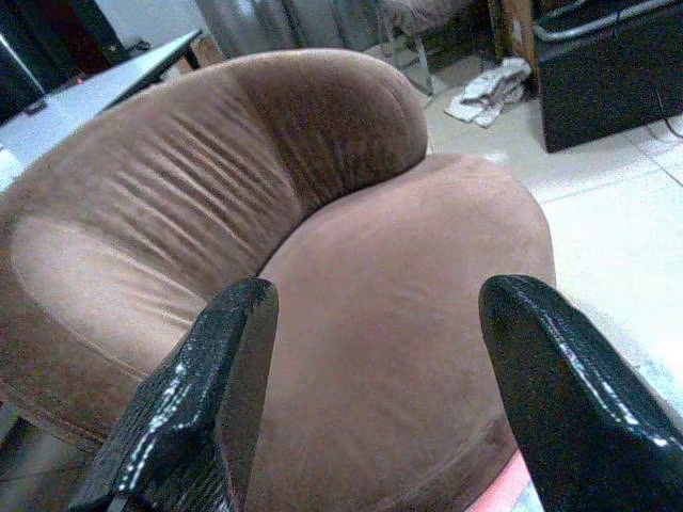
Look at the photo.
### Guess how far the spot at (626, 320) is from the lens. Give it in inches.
34.6

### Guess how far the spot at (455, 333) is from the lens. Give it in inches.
22.0

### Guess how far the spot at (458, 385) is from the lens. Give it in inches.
20.6

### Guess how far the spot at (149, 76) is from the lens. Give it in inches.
43.3

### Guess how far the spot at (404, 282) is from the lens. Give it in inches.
25.1

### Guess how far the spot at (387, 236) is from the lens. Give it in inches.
29.0

